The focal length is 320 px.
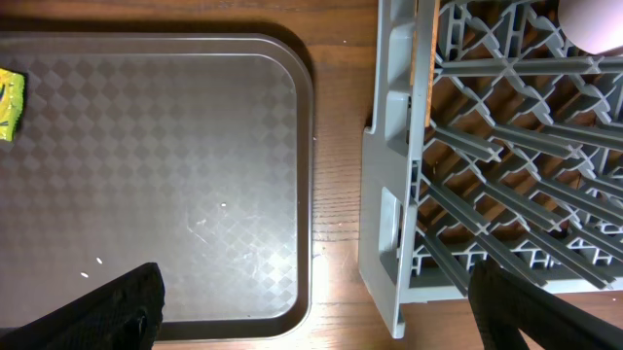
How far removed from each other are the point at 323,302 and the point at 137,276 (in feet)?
0.965

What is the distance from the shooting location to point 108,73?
10.27 inches

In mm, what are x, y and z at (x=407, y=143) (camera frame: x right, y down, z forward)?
(63, -19, 201)

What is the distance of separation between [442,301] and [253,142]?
273 millimetres

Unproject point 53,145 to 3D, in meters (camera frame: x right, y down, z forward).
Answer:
(-0.226, -0.025, 0.276)

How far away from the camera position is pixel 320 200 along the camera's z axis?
0.310 meters

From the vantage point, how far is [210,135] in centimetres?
28.2

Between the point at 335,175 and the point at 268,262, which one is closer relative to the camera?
the point at 335,175

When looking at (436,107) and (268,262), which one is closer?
(436,107)

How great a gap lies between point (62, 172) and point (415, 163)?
0.993 ft

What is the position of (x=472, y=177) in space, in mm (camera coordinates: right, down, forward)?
(156, 4, 300)

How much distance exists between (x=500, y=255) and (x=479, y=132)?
11.4 centimetres

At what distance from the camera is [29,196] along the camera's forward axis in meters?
0.289

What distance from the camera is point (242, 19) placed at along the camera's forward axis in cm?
25.5

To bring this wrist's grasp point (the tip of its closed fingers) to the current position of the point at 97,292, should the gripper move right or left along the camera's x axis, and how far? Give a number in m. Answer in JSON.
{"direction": "left", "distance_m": 0.048}

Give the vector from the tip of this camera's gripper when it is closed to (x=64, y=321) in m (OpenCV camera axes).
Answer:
(-0.047, -0.006, -0.034)

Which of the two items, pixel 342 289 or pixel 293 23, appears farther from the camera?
pixel 342 289

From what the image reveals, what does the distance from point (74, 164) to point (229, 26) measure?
186mm

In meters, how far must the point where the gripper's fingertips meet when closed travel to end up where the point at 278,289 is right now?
0.258

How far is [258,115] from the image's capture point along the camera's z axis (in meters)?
0.279

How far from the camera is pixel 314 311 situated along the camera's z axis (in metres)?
0.349

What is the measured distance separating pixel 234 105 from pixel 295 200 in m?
0.105

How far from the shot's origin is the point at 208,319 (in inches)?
13.49

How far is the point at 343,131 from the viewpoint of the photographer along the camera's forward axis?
0.290 metres

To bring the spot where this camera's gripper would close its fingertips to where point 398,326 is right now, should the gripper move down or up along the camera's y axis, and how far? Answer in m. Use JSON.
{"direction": "down", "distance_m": 0.079}
